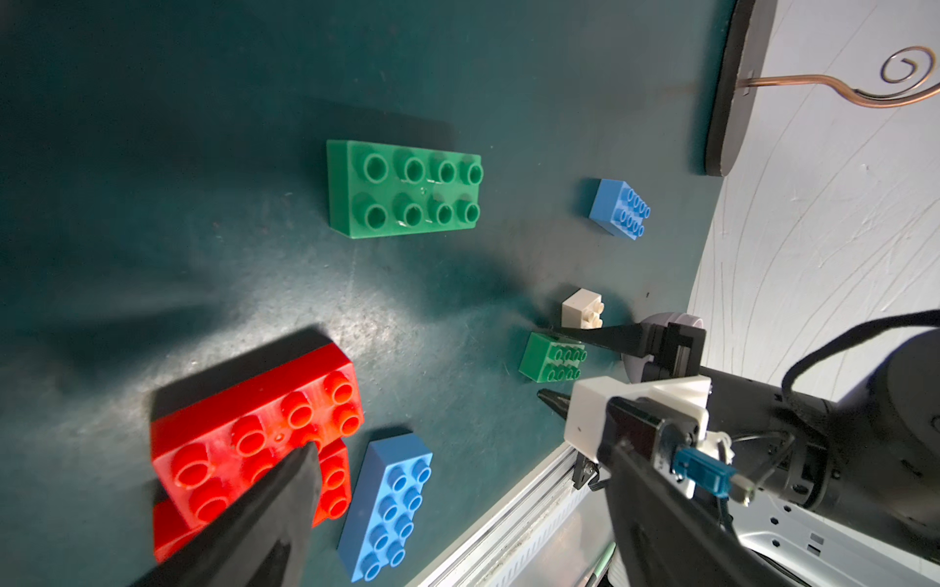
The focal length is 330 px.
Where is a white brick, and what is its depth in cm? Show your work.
Pixel: (584, 307)
Edges: (561, 307), (603, 310)
Apparent size = √((603 − 561)² + (310 − 307)²) = 42 px
Actual size ≈ 3.7 cm
Distance from the camera = focal length × actual size / apparent size = 330 × 3.7 / 42 = 29.1 cm
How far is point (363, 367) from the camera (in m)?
0.158
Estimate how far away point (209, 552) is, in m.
0.063
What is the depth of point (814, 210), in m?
0.512
